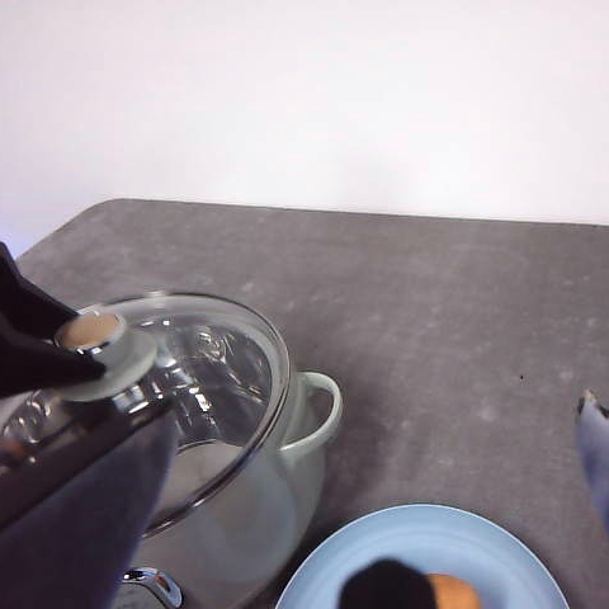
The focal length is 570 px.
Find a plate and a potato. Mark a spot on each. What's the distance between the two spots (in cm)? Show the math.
Plate: at (344, 571), depth ≈ 41.8 cm
Potato: at (452, 591), depth ≈ 35.4 cm
Gap across the image ≈ 7.2 cm
Depth gap = 41.8 − 35.4 = 6.4 cm
Total distance = √(gap across the image² + depth gap²) = √(7.2² + 6.4²) = 9.6 cm
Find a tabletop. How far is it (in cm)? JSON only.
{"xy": [496, 329], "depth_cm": 61.4}
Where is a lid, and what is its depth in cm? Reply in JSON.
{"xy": [202, 382], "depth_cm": 50.3}
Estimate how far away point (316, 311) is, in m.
0.680
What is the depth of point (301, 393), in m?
0.405
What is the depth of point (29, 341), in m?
0.340
